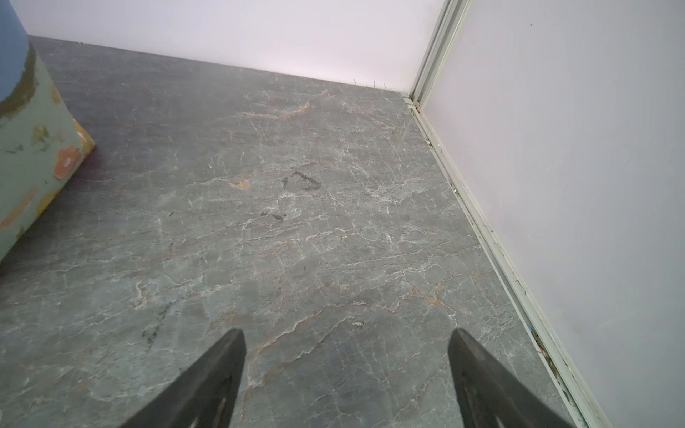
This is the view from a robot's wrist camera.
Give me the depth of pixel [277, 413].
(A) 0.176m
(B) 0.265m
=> (A)
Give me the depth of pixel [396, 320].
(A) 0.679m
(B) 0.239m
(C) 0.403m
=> (B)
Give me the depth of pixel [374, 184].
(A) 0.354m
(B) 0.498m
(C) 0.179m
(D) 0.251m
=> (A)
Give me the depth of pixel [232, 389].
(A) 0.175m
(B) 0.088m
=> (B)
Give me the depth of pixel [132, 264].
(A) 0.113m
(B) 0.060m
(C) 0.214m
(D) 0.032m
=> (C)
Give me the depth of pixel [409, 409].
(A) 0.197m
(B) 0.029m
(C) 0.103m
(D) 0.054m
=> (A)
